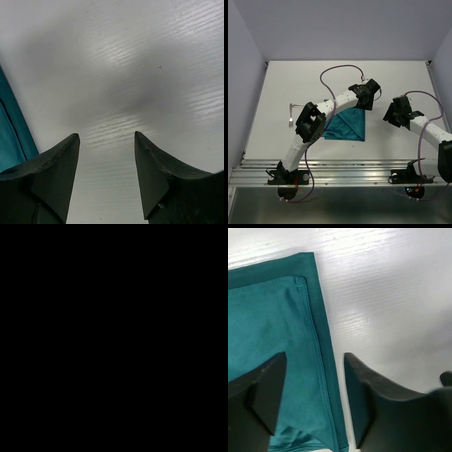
Q1. By how much, and which way, is the napkin seen at (236, 327) off to the side of the gripper?
A1. left by 82 mm

Q2. What forward advance puts the fingertips level with the napkin seen at (236, 327)?
A2. 51 mm

